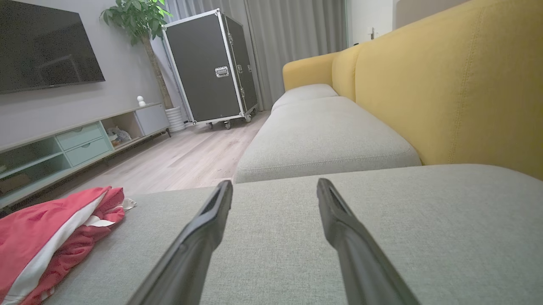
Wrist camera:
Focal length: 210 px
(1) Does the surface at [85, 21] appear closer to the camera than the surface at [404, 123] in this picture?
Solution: No
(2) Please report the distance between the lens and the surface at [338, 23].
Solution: Approximately 3.01 metres
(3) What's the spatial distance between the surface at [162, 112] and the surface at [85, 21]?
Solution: Approximately 1.24 metres
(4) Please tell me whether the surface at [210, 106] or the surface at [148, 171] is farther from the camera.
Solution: The surface at [210, 106]
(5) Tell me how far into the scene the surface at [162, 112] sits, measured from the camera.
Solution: Approximately 2.84 metres
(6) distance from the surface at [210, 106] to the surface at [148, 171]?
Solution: Approximately 1.20 metres
